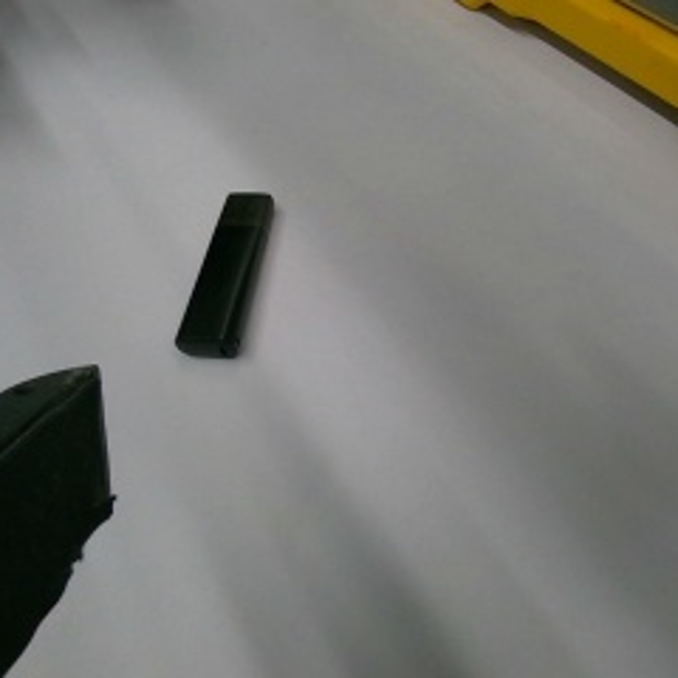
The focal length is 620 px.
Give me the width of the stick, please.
1.7 cm
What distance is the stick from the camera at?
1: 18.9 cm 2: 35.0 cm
1
